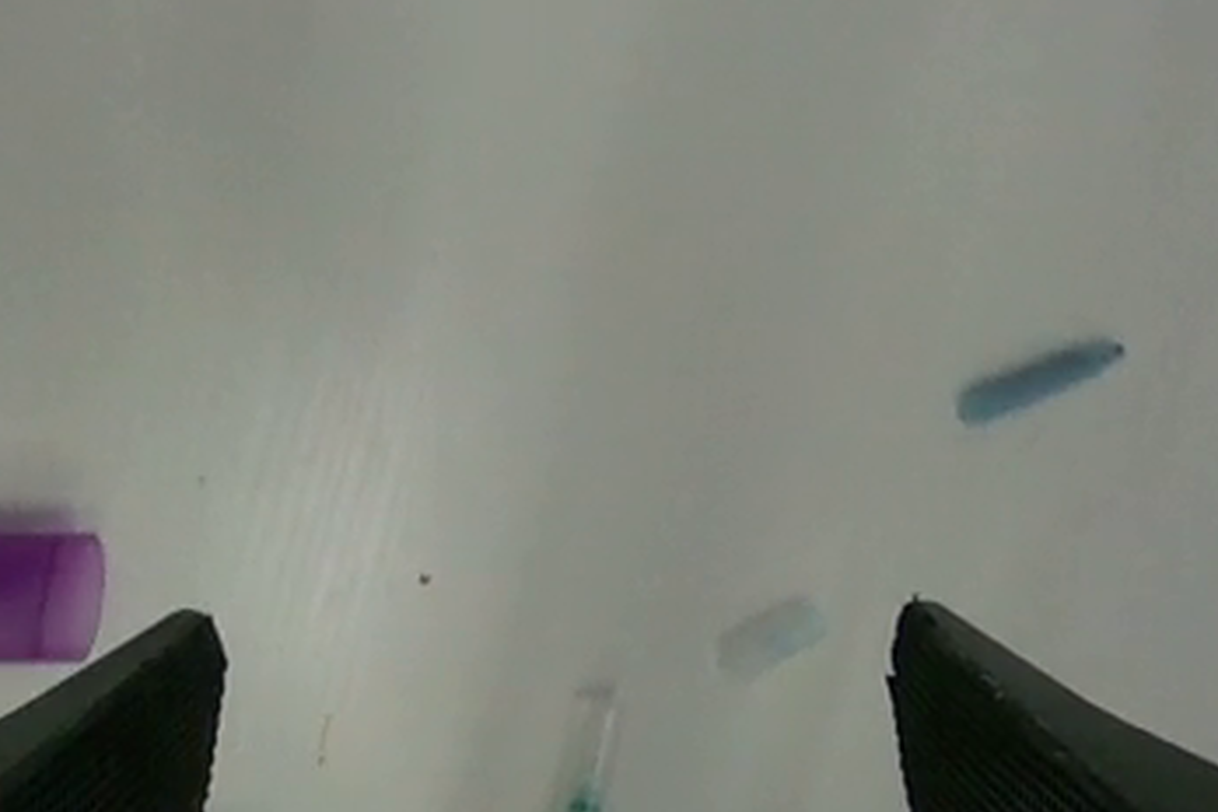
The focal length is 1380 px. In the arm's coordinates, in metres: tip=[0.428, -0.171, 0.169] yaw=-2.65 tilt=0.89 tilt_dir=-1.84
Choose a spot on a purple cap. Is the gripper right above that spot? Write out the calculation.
Purple cap: pixel (1, 593)
Where the gripper would land: (16, 370)
Error right in the picture: about -0.009 m
Error up in the picture: about -0.042 m
Picture right, in the arm's axes = (cos(yaw), sin(yaw)) = (cos(-2.65), sin(-2.65)) = (-0.882, -0.472)
Picture up, in the arm's axes = (-sin(yaw), cos(yaw)) = (0.472, -0.882)
Move = error right * picture right + error up * picture up = -0.009 * (-0.882, -0.472) + (-0.042) * (0.472, -0.882) = (-0.012, 0.041) m
Target = tip + move = (0.428, -0.171) + (-0.012, 0.041) = (0.416, -0.130) m
Length of the move = sqrt((-0.012)^2 + 0.041^2) = 0.043 m
Lined up (within 0.02 m)? 0.043 >= 0.02, so no
